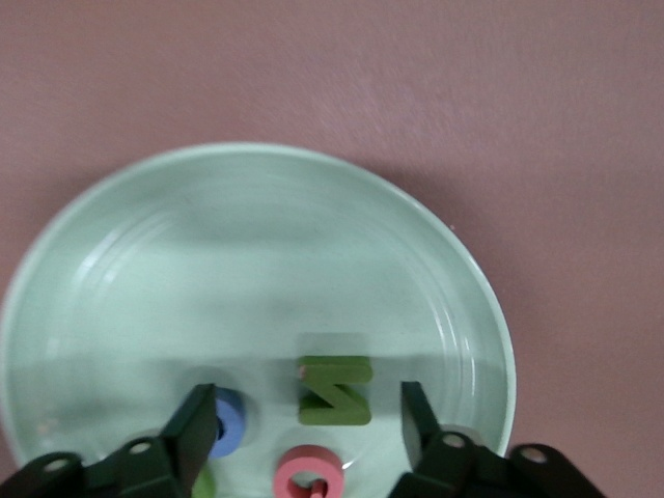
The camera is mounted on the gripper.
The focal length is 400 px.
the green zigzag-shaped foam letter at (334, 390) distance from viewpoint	16.8 cm
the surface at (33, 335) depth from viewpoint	15.6 cm
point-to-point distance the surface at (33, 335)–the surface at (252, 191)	10.3 cm
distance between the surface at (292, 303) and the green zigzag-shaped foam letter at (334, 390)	4.1 cm
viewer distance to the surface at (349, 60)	15.0 cm
